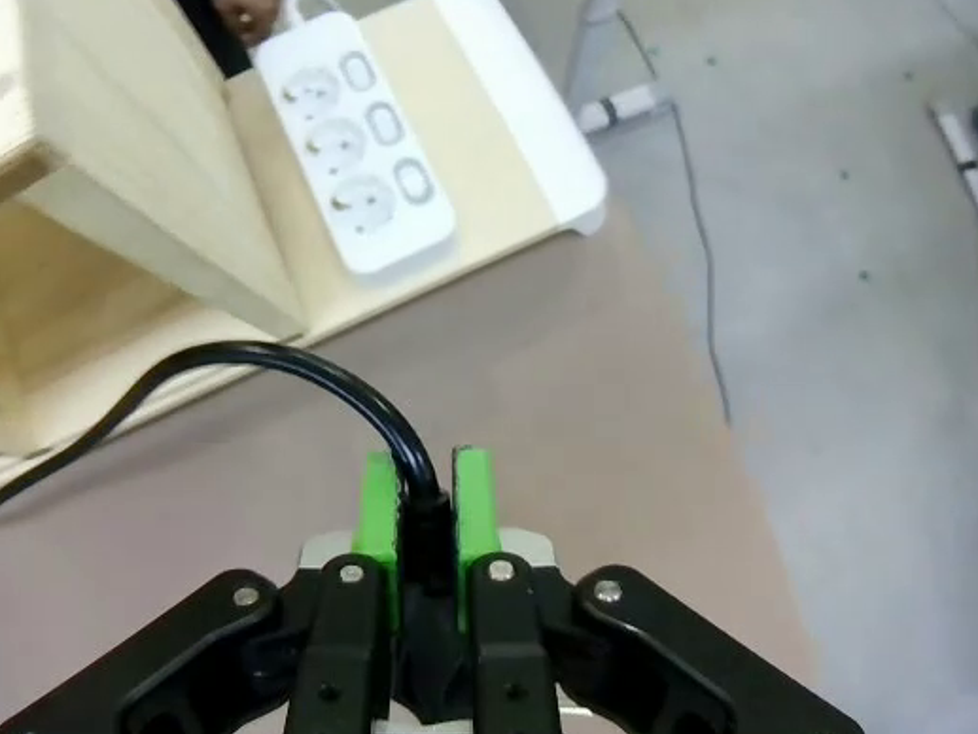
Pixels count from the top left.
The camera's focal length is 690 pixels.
Planning a pinch grasp on the white power strip: how wide is it?
A. 38 mm
B. 69 mm
C. 124 mm
D. 21 mm
B.
